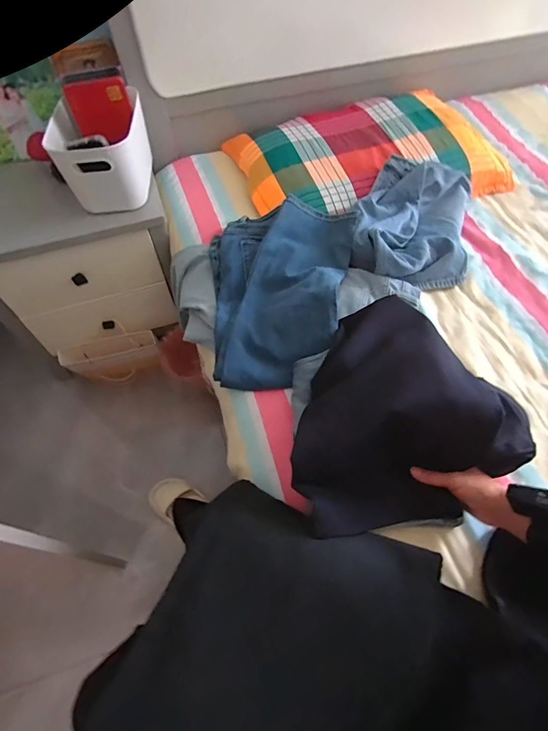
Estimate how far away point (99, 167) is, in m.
0.744
